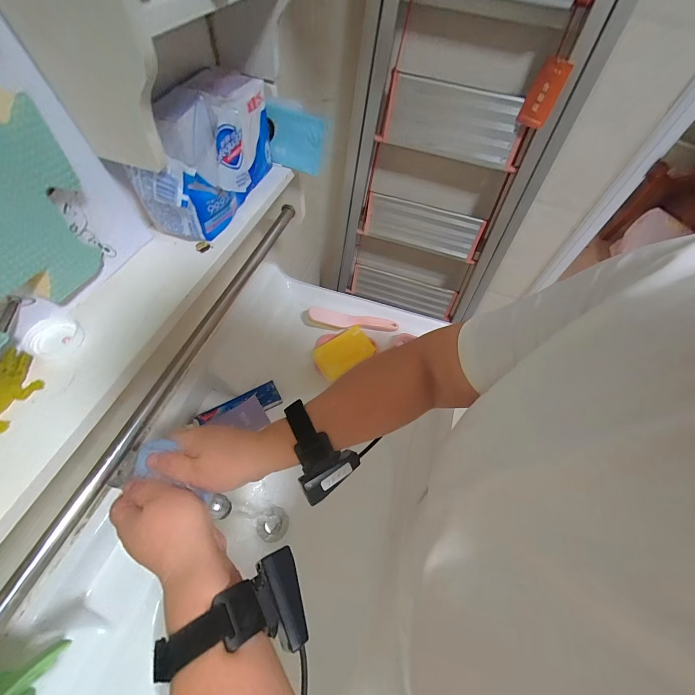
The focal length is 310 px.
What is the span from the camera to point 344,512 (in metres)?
0.527

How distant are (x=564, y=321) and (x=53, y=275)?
0.393 m

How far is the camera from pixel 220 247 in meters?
0.361

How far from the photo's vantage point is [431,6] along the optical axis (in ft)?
1.604

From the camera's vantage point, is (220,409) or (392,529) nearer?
(392,529)

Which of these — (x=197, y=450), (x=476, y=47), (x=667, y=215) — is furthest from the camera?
(x=667, y=215)

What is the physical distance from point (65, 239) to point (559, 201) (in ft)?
2.861

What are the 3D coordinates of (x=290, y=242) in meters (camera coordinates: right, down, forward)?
(-0.183, -0.340, 1.001)

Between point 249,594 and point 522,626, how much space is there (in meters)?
0.188

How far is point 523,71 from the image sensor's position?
56.6 cm

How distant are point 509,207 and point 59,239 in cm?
81.0

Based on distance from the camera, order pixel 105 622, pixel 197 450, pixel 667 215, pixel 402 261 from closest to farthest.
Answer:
pixel 197 450 < pixel 105 622 < pixel 402 261 < pixel 667 215

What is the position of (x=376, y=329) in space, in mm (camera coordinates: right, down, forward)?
(63, -40, 681)

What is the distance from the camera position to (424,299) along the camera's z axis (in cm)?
101.5

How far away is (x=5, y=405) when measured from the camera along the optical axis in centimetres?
23.6

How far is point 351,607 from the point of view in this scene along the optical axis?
0.446m

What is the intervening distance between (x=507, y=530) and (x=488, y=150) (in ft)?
2.313

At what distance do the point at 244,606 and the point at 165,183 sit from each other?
0.358 m

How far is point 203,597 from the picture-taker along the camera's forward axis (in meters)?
0.220

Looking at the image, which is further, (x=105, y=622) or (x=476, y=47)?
(x=476, y=47)

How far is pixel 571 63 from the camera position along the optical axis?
482 mm

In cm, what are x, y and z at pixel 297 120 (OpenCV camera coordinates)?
(-6.5, -29.3, 40.0)
